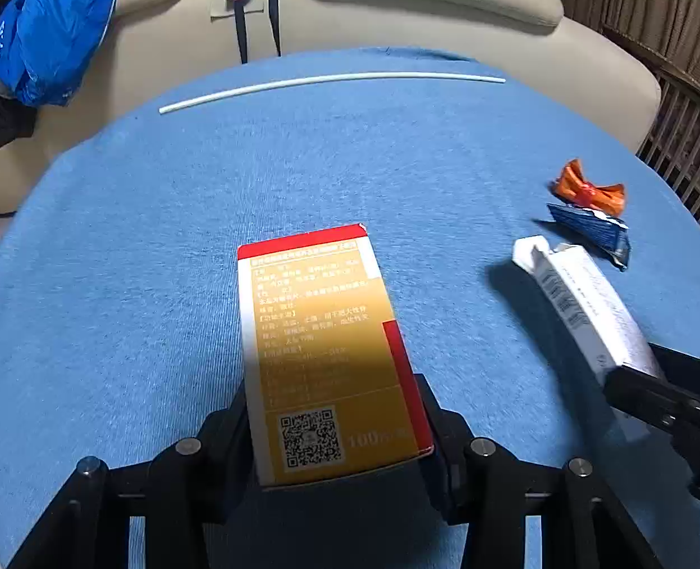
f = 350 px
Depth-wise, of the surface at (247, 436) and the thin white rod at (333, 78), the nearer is the surface at (247, 436).
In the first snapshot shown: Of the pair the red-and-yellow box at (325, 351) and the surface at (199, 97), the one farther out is the surface at (199, 97).
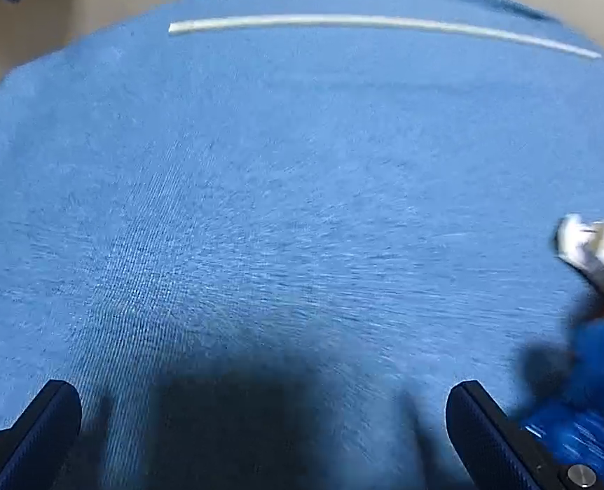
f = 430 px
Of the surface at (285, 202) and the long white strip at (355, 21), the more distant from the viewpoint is the long white strip at (355, 21).
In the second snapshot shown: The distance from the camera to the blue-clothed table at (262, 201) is 19.4 cm.
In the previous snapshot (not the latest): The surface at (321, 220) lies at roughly 22.3 cm from the camera.
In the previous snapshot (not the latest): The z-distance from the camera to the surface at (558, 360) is 17.0 cm.
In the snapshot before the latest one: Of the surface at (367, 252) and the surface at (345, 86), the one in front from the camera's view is the surface at (367, 252).
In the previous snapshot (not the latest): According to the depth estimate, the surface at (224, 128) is 30.1 cm from the camera.
